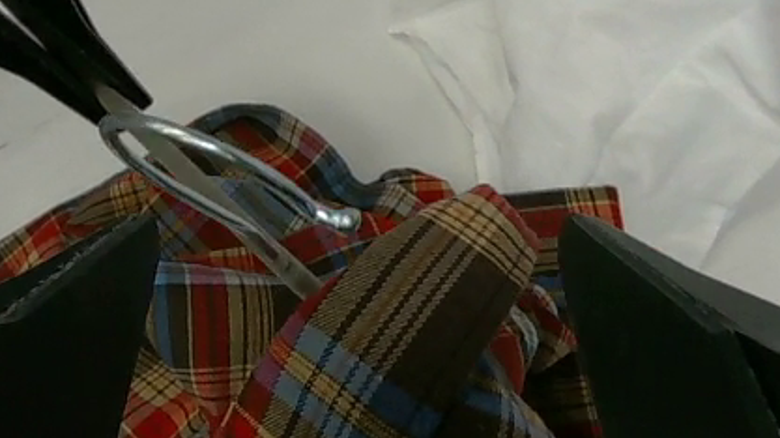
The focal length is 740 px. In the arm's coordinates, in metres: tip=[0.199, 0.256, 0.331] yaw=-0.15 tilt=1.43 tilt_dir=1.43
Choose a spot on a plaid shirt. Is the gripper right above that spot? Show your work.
Plaid shirt: pixel (395, 422)
Going straight down, the gripper lands at: (364, 296)
Gap right in the picture ≈ 0.007 m
Gap up in the picture ≈ -0.028 m
Picture right, in the arm's axes = (cos(yaw), sin(yaw)) = (cos(-0.15), sin(-0.15)) = (0.989, -0.149)
Picture up, in the arm's axes = (-sin(yaw), cos(yaw)) = (0.149, 0.989)
Move = gap right × picture right + gap up × picture up = 0.007 × (0.989, -0.149) + (-0.028) × (0.149, 0.989) = (0.003, -0.029) m
Goal = tip + move = (0.199, 0.256) + (0.003, -0.029) = (0.202, 0.227) m
Length of the move = √(0.003² + (-0.029)²) = 0.029 m
Lined up (within 0.02 m)? 0.029 ≥ 0.02, so no
